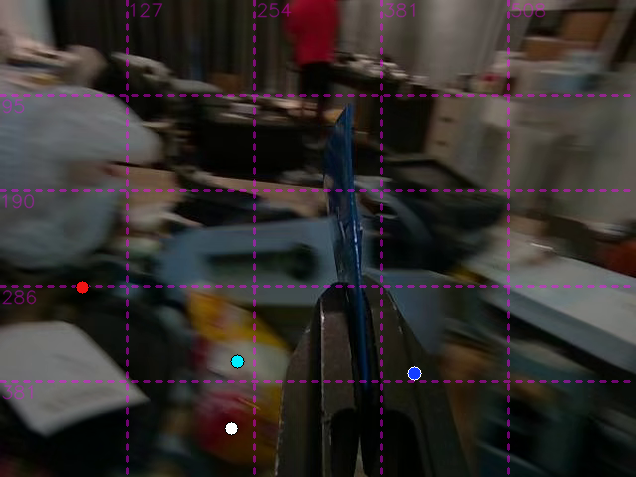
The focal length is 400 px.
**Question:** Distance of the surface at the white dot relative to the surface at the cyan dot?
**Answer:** 3.4 cm.

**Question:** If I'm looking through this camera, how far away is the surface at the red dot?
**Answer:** 32.0 cm.

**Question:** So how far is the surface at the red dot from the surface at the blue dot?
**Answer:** 32.1 cm.

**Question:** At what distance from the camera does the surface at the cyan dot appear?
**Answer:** 22.5 cm.

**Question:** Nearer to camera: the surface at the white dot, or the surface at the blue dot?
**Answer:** The surface at the blue dot.

